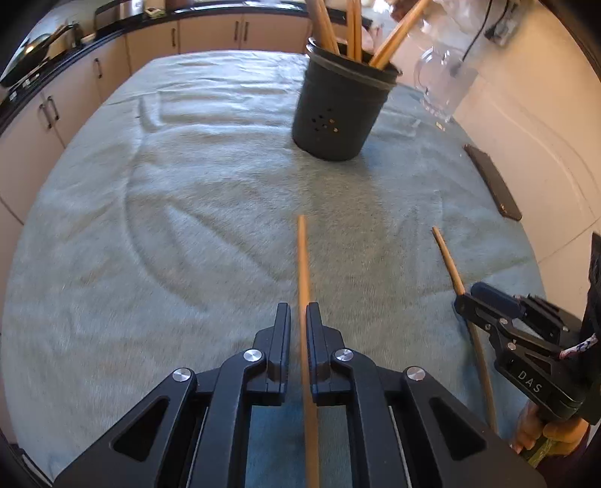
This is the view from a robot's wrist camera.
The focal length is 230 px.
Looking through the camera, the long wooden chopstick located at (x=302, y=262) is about 151 mm away.
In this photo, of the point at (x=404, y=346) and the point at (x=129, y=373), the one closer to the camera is the point at (x=129, y=373).
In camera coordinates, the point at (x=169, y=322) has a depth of 117 mm.
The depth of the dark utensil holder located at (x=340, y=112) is 159 mm.
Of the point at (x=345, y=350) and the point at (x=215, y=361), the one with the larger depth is the point at (x=215, y=361).
